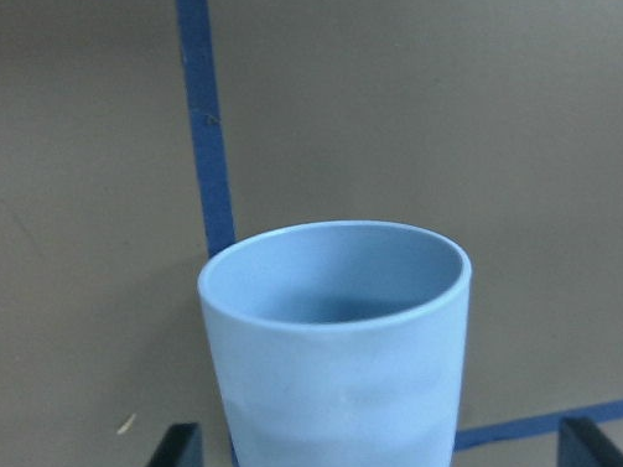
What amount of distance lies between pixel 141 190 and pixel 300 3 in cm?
8.1

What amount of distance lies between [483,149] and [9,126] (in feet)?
0.529

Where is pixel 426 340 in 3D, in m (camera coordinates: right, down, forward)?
(0.029, 0.027, 0.145)

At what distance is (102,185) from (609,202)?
19.2cm

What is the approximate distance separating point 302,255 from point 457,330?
6.1 centimetres

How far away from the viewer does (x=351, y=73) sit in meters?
0.197

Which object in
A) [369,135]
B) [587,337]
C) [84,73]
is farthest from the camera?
[587,337]

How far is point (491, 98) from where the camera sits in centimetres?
20.8

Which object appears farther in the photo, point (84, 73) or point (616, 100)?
point (616, 100)

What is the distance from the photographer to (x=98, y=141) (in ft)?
0.616

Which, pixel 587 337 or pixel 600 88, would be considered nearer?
pixel 600 88

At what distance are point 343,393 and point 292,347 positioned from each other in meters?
0.017

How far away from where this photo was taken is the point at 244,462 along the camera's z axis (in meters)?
0.164

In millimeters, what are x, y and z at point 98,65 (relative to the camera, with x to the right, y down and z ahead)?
(-67, -53, 182)

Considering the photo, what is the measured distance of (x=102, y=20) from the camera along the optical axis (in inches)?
7.07

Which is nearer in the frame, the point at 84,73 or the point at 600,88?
the point at 84,73

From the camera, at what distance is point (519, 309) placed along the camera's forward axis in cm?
23.1

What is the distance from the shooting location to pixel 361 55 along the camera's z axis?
196mm

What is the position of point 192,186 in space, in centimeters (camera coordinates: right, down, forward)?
(-4.0, -1.6, 19.6)

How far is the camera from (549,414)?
0.245 m

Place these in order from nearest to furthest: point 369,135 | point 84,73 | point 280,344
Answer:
point 280,344 < point 84,73 < point 369,135

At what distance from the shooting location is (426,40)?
199 mm
